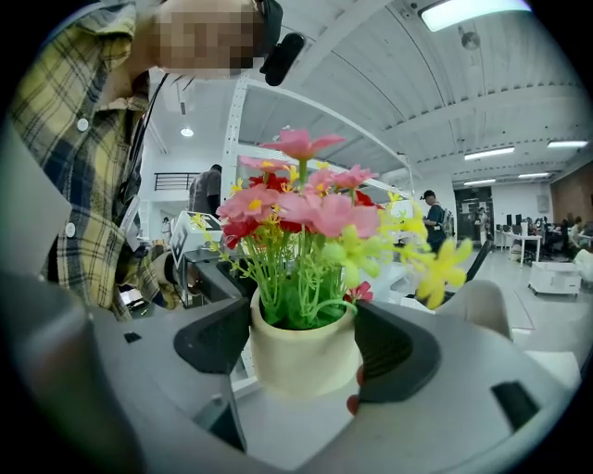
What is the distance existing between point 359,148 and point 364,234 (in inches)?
42.51

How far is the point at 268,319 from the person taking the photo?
0.296 ft

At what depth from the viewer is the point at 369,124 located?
1.090m

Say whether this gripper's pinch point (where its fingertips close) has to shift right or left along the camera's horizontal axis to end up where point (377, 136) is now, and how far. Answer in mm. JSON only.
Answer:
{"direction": "right", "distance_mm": 897}

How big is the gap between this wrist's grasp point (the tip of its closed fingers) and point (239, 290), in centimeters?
5.7

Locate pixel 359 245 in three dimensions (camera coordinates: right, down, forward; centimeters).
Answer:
(2.8, 0.6, 6.1)

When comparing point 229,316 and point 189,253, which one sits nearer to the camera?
point 229,316

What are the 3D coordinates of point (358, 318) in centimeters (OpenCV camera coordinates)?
(3.8, 5.6, 7.9)

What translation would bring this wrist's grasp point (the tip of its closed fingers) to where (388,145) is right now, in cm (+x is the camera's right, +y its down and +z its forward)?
(115.2, -116.9, 134.2)

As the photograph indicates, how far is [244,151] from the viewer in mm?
464

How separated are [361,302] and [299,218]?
66 millimetres

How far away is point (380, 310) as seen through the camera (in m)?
0.065

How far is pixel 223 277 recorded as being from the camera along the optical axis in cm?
14.6

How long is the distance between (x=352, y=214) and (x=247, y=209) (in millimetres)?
58

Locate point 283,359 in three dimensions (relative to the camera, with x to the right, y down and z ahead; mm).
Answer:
(-10, 83, 73)

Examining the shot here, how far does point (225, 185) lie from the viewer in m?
0.442

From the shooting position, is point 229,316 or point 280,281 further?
point 280,281

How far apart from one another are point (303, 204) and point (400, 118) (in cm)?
332.9

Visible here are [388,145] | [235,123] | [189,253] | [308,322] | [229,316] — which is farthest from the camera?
[388,145]

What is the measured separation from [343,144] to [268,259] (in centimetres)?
102.9

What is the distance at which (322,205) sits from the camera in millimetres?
66

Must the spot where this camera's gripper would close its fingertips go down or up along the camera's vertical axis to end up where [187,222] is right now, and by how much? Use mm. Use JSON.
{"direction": "up", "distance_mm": 69}

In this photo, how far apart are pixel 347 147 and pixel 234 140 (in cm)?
77.3

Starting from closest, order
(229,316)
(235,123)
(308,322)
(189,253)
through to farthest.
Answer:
1. (229,316)
2. (308,322)
3. (189,253)
4. (235,123)

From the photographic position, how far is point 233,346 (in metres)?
0.066

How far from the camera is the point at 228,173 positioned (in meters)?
0.442

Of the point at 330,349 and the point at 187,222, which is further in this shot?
the point at 187,222
